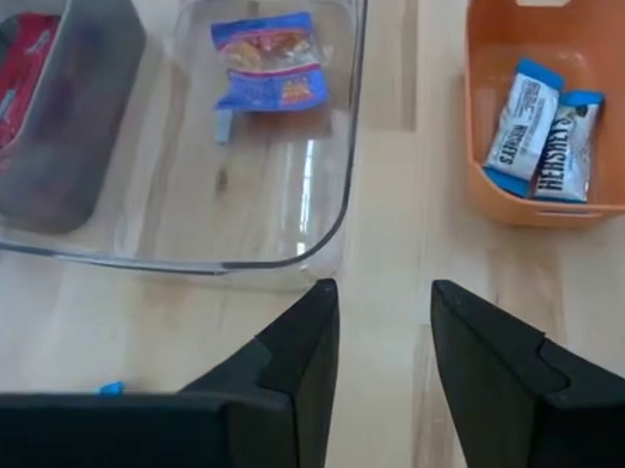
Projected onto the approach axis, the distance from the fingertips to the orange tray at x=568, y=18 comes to 22.9 cm.
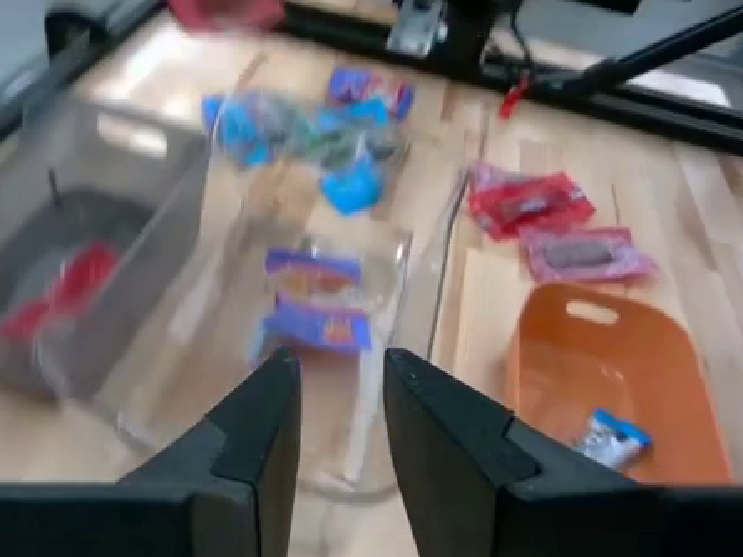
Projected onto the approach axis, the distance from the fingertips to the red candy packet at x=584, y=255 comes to 33.5 cm.
